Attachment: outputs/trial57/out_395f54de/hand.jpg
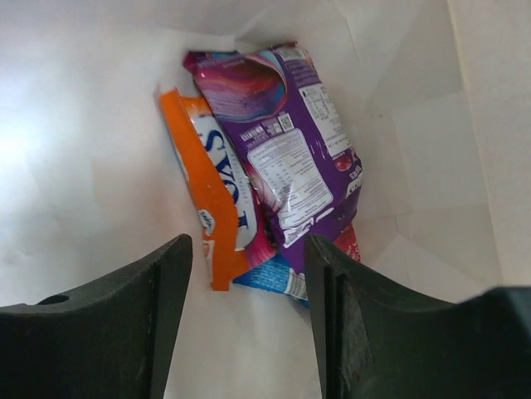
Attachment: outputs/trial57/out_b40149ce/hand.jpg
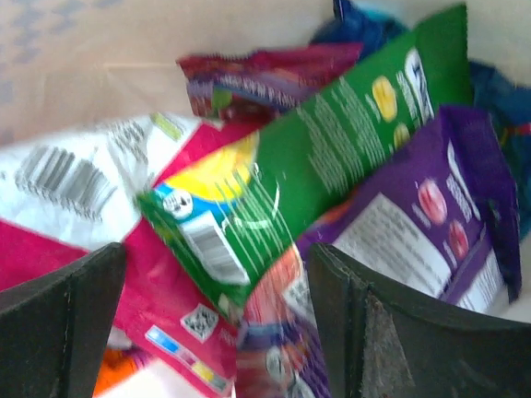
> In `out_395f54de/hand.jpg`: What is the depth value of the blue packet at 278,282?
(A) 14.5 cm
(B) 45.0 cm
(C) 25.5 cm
C
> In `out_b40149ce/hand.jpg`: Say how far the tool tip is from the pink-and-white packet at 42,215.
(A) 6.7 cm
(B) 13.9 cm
A
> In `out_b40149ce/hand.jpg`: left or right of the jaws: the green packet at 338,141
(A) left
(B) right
B
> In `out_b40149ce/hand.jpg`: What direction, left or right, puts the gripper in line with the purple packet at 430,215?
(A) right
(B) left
A
